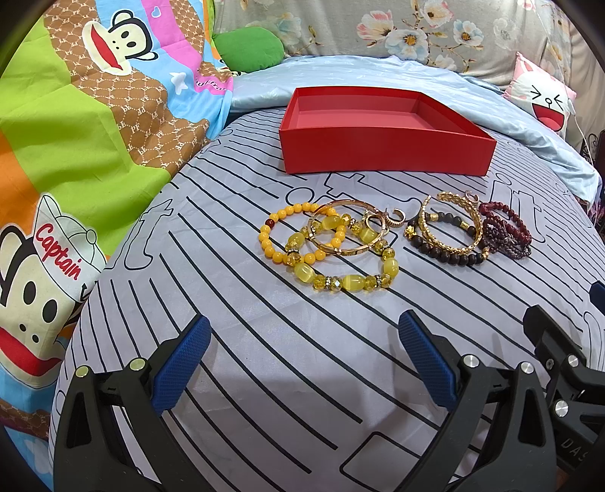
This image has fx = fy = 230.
what is the distance from camera to the point at (168, 69) minus the distance to the point at (293, 368) 19.5 centimetres
distance camera the point at (338, 145) 20.2 centimetres
Which has the larger depth value, the point at (327, 352) or the point at (301, 280)? The point at (301, 280)
Please estimate how far the point at (327, 352) lies from the point at (338, 145). 17.5 centimetres
